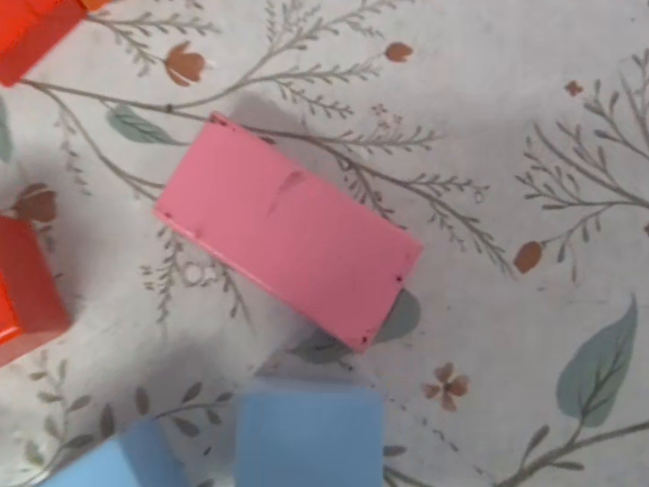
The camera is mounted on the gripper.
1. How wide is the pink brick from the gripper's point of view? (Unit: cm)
~2.8 centimeters
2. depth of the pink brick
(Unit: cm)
~14.4 centimeters
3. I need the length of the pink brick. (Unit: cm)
~6.0 centimeters
